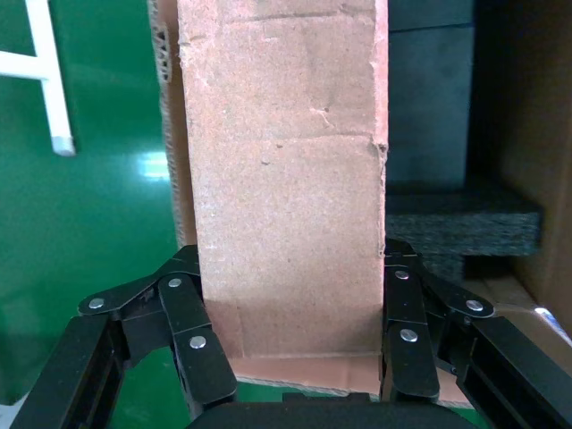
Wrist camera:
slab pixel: (287, 188)
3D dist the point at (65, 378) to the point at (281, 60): 9.4 centimeters
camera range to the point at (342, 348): 12.2 centimeters
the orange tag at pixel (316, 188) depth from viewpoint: orange tag not found
